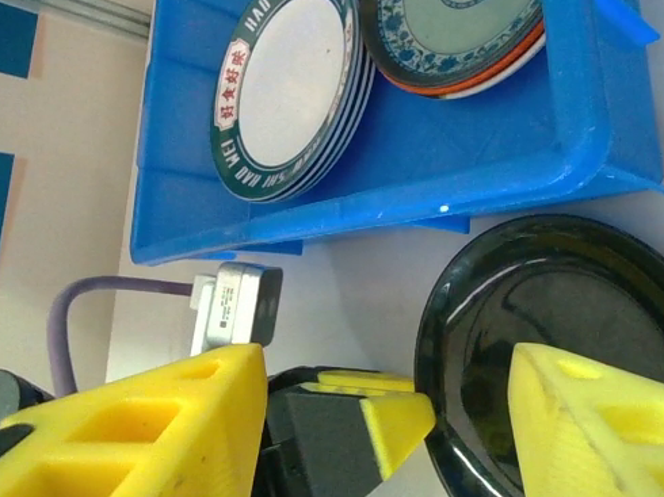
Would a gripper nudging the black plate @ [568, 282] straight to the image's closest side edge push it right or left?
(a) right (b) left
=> a
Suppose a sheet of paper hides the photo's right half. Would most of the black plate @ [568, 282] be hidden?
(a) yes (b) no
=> a
